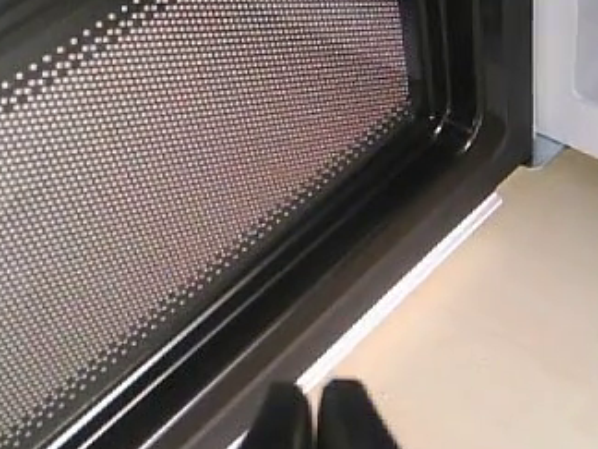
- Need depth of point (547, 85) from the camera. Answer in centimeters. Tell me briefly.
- 39.4 cm.
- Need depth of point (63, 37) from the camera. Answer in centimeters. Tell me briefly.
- 24.2 cm.
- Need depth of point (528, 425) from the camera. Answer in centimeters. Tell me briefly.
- 35.2 cm.
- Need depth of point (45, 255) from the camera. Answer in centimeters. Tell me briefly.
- 27.1 cm.
